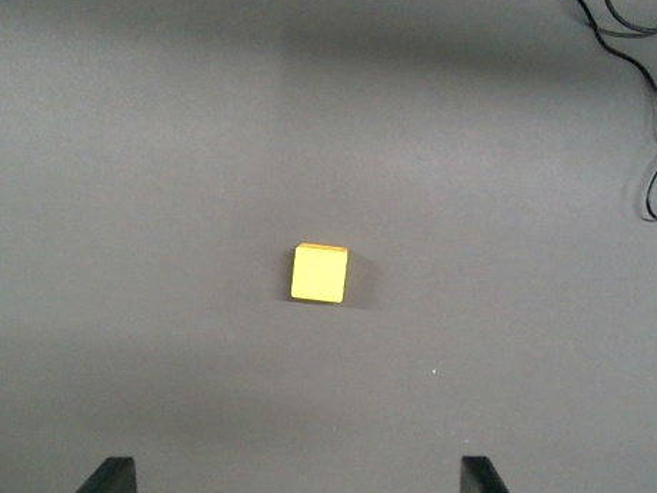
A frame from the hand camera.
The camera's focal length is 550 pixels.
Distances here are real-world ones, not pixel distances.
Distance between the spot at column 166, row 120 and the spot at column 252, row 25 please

Looks like 13.0 centimeters.

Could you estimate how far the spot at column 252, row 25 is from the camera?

Roughly 57.0 centimeters.

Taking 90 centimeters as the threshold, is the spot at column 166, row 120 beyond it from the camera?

nope

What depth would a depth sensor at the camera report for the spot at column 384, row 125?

It's roughly 57.3 centimeters from the lens.

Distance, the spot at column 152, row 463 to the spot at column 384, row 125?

It's about 45.0 centimeters.

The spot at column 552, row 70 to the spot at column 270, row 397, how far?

They're about 44.8 centimeters apart.

